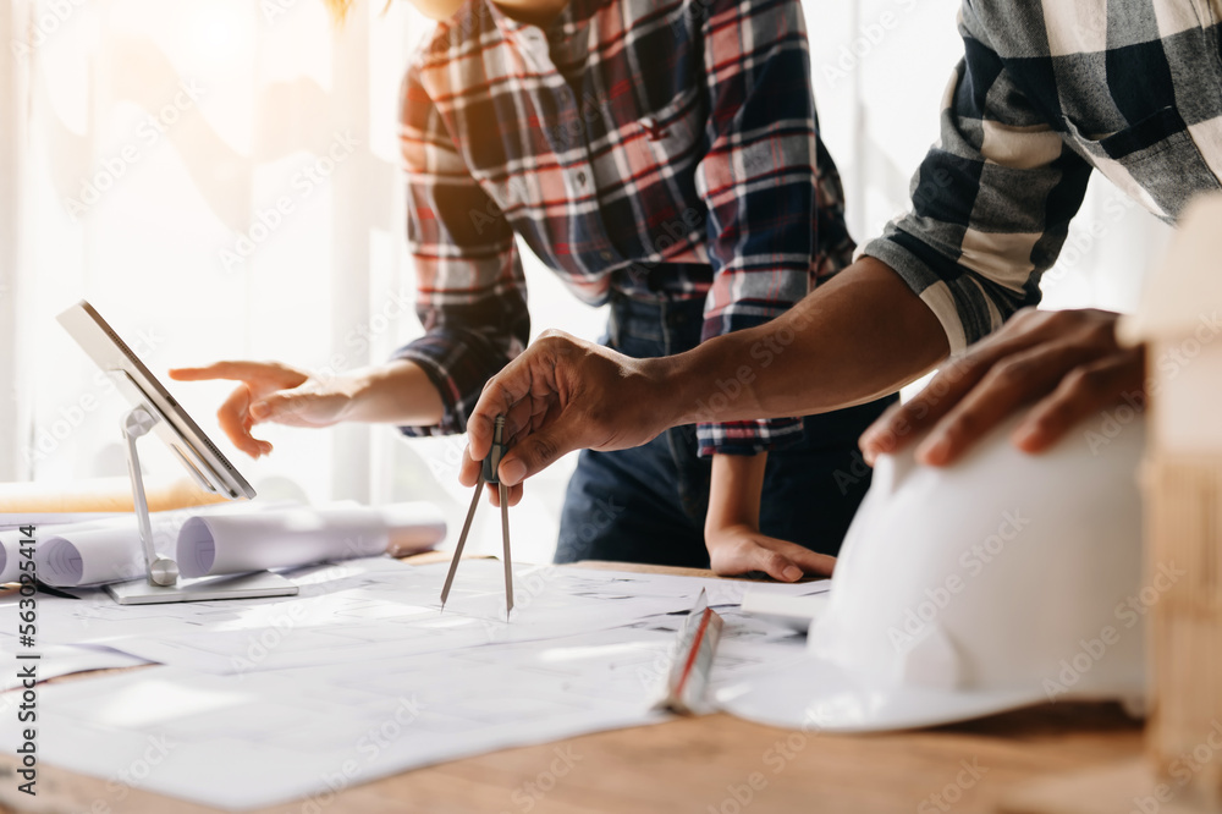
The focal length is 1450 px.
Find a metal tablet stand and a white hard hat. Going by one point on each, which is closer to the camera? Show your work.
Metal tablet stand: at (165, 566), depth ~ 112.9 cm
White hard hat: at (979, 590), depth ~ 76.2 cm
Comparison: 76.2 < 112.9
Closer to the camera: white hard hat
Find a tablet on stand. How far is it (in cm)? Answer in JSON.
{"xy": [185, 451], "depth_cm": 114.7}
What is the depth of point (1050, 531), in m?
0.75
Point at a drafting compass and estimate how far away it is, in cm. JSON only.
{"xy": [505, 516], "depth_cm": 107.9}
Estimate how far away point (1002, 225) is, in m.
1.28
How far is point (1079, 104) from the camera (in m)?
1.22
